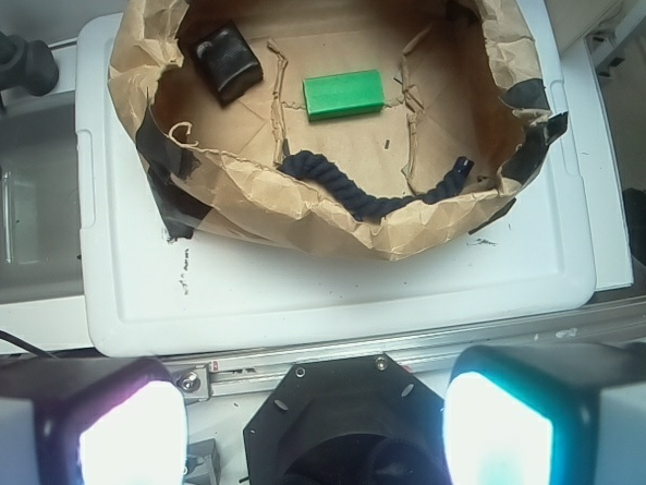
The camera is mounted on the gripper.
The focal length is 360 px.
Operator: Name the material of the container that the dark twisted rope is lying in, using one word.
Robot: Paper
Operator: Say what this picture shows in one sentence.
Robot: An open brown paper bag holding a few small objects sits on a white plastic surface, seen from above by a gripper's camera.
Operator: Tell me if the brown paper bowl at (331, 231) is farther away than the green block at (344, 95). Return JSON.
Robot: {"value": false}
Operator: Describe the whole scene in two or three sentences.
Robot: A crumpled brown paper bag with black tape on its edges lies open on a white plastic lid or tray. Inside it are a green rectangular block, a shiny black blocky object and a dark twisted rope. Two brightly glowing gripper parts and a black plate are visible along the bottom of the view, with a metal rail behind them.
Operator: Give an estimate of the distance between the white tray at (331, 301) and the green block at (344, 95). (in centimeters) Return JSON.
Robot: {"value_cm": 16.2}
